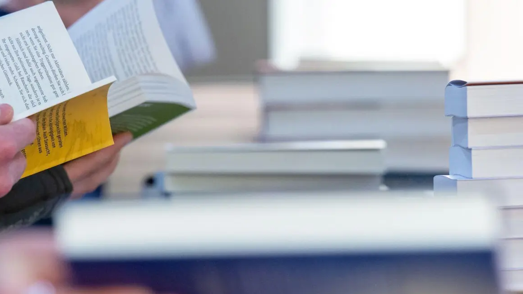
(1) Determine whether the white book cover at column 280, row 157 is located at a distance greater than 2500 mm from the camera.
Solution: no
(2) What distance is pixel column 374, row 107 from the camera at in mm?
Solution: 1360
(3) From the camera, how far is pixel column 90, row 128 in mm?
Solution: 964
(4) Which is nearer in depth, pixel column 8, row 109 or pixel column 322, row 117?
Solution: pixel column 8, row 109
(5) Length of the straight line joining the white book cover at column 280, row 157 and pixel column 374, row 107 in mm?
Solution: 305
